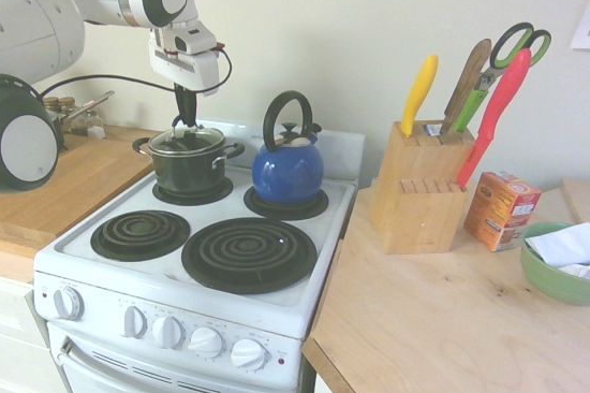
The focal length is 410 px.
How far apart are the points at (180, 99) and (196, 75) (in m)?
0.111
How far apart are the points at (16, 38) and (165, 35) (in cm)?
37.0
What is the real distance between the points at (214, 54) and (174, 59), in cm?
9.7
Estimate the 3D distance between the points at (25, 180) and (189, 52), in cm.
43.6
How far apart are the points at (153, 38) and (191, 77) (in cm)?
13.3
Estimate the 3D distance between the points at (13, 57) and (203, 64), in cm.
38.0
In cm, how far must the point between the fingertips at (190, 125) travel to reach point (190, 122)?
1.5
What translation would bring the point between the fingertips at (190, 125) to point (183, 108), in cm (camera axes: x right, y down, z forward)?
-0.9, -2.5, -3.4
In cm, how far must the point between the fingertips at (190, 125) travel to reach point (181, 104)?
5.1
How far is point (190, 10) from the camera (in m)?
0.746
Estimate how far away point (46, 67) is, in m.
0.493
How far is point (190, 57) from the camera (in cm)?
75.4
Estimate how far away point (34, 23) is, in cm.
45.4
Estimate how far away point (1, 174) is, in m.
0.406
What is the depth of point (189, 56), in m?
0.755
